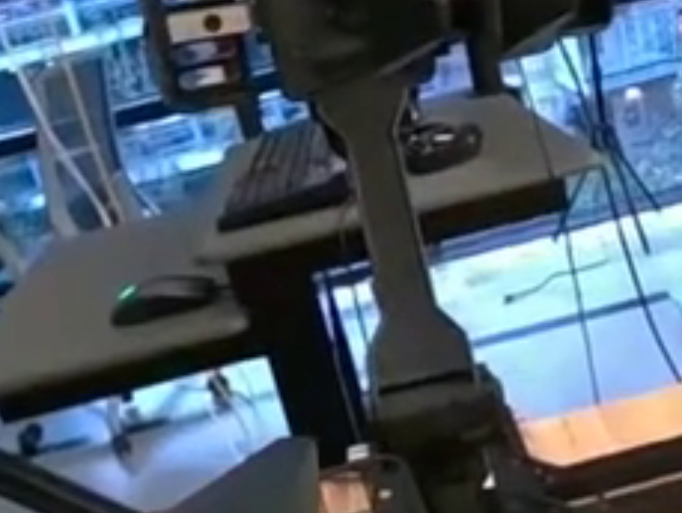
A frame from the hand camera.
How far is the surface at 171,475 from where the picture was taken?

2.75 metres.

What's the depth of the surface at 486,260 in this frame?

3.66 metres.

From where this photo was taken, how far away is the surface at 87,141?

2.95 metres.

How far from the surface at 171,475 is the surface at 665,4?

2.37 metres.

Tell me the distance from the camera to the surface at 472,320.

3.18 metres.

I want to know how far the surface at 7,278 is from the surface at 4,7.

1.02 metres.

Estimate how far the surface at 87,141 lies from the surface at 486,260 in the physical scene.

1.52 metres.

